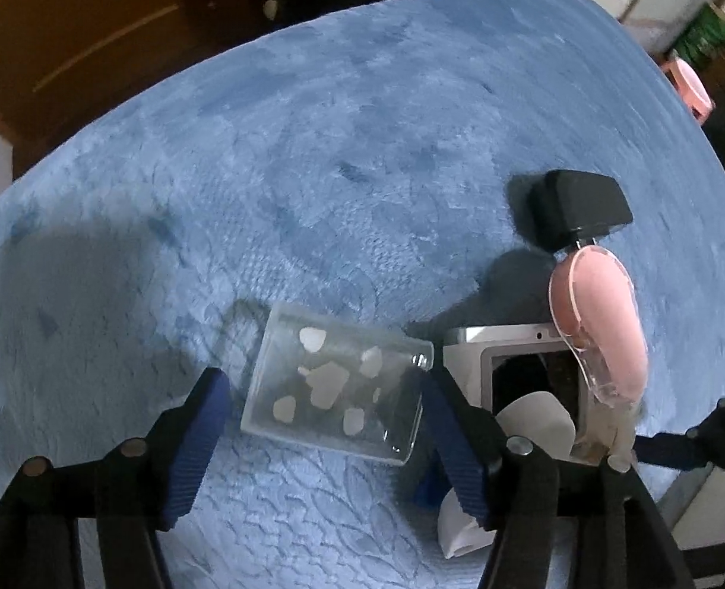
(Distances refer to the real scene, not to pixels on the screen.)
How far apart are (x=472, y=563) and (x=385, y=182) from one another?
0.616 feet

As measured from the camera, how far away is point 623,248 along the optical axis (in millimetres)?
173

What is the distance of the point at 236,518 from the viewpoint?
0.422 feet

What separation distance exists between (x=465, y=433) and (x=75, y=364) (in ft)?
0.538

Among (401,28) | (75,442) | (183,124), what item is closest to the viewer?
(75,442)

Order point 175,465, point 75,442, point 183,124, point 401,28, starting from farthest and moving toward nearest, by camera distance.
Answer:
point 401,28, point 183,124, point 75,442, point 175,465

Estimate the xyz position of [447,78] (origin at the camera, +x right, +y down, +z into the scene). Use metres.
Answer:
(0.051, -0.121, 0.177)

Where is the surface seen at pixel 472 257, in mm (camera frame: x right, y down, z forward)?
(50, -16, 160)

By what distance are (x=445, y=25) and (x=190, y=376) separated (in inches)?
9.84

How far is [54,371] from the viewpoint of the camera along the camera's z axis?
0.127 meters

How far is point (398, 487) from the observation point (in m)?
0.140

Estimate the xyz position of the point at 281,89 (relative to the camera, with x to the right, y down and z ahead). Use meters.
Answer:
(-0.040, -0.106, 0.164)

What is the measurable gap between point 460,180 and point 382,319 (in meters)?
0.077

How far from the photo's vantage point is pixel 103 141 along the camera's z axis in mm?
148

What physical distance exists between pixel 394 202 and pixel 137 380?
0.454 ft

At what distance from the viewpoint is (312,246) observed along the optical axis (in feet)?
0.499

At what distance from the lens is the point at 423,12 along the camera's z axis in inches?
7.35

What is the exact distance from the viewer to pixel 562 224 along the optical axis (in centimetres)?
14.8

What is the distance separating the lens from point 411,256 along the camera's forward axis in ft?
0.513

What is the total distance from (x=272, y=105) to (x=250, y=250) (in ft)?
0.254

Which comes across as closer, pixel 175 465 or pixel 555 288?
pixel 175 465

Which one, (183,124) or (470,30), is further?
(470,30)

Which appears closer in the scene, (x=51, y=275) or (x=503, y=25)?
(x=51, y=275)
